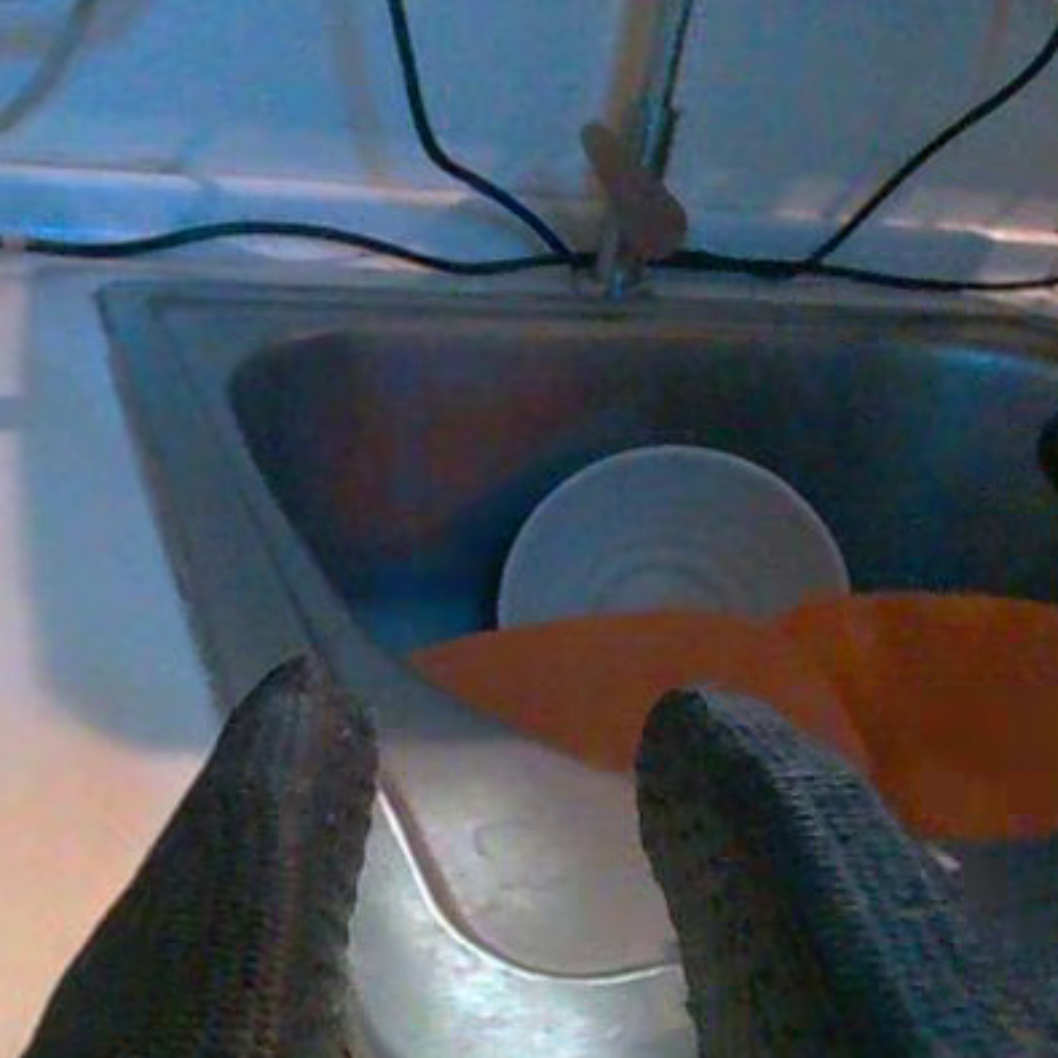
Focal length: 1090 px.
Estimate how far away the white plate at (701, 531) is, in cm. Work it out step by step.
Physical size: about 15.2 cm
Endpoints: (518, 538), (826, 527)
Size in the image = sqrt((826 - 518)^2 + (538 - 527)^2) = 308 px
Distance = focal length * physical size / size in the image = 1090 * 15.2 / 308 = 53.8 cm
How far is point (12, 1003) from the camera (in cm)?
14.9
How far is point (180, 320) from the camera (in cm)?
45.6
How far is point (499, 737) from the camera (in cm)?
19.8
